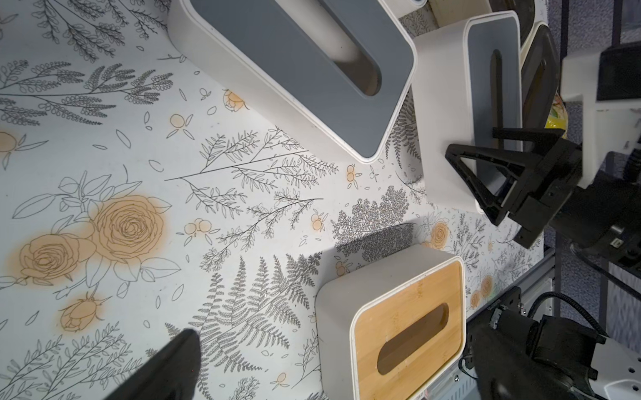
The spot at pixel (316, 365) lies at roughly 30.3 cm from the camera.
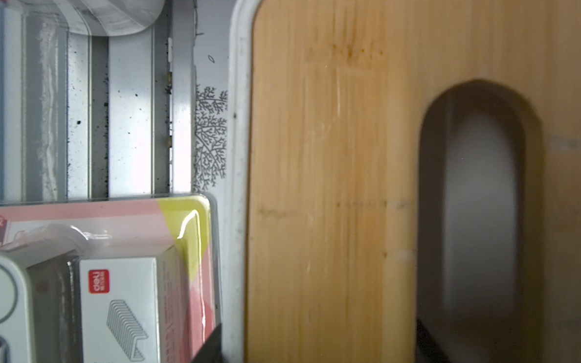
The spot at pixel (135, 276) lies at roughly 13.5 cm from the camera.
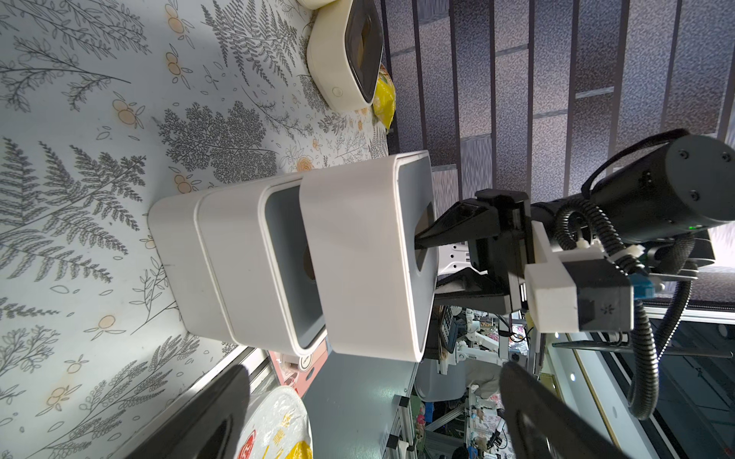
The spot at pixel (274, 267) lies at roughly 16.5 cm from the camera.
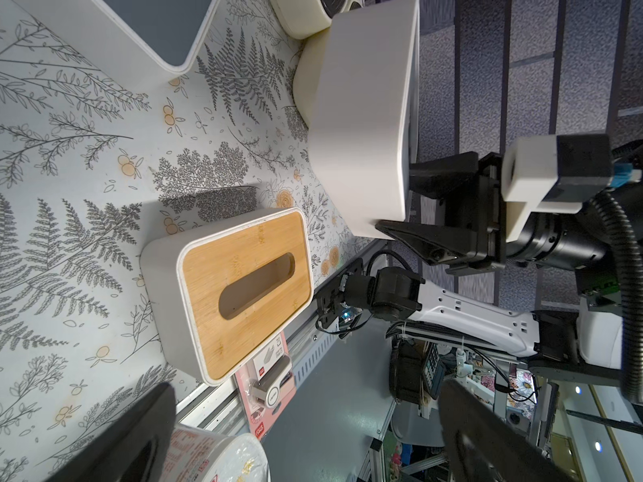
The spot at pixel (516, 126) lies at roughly 62.4 cm from the camera.
